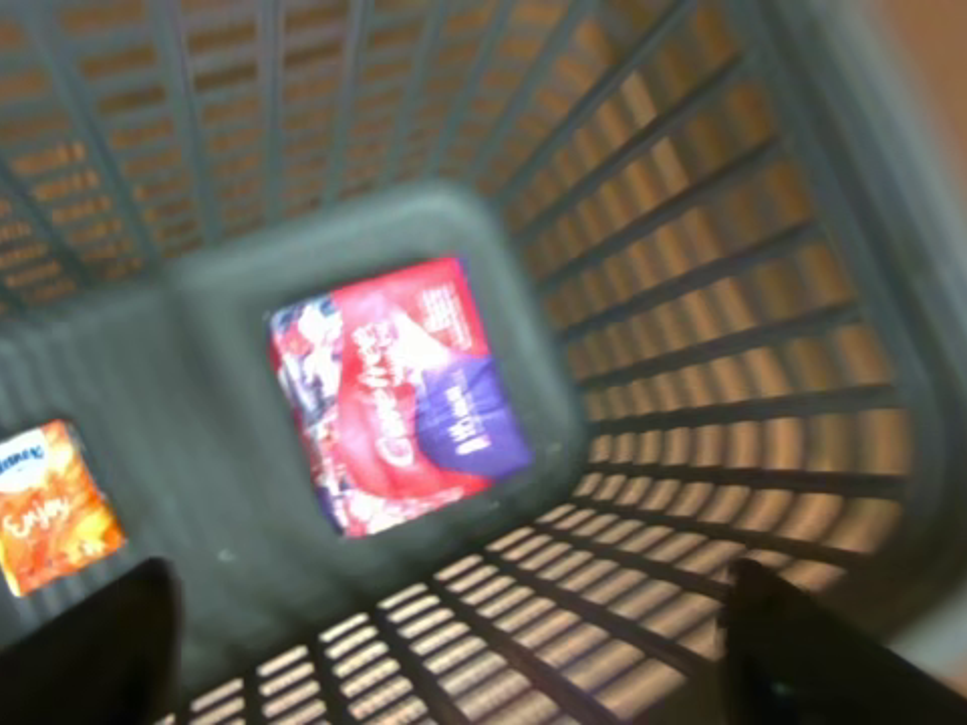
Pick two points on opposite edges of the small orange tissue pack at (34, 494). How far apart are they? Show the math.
Actual span: about 7.6 cm
Endpoints: (8, 438), (72, 573)
Span in pixels = sqrt((72 - 8)^2 + (573 - 438)^2) = 149 px
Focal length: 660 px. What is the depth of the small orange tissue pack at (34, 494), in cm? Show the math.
Depth = focal length * actual span / span in pixels = 660 * 7.6 / 149 = 33.7 cm
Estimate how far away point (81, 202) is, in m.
0.29
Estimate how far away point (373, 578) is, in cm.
38.9
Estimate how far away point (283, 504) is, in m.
0.39
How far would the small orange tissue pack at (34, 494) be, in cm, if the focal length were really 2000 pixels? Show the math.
Depth = focal length * actual span / span in pixels = 2000 * 7.6 / 149 = 102.0 cm
